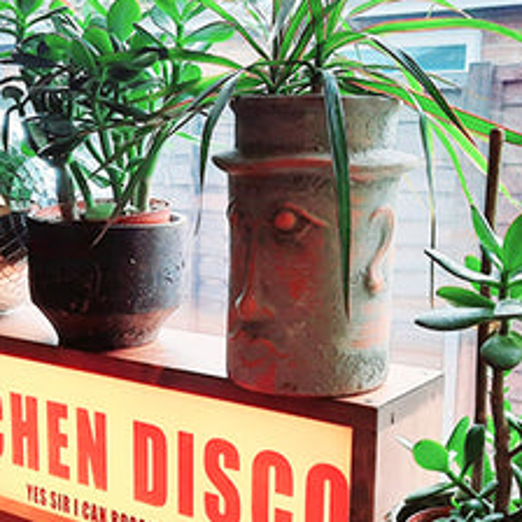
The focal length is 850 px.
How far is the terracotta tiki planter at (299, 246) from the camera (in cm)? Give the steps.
Opposite edges: (312, 95), (312, 397)
Physical span ≈ 24.5 cm
Span in pixels = 397 − 95 = 302 px
Depth = focal length × physical span / span in pixels = 850 × 24.5 / 302 = 69.0 cm
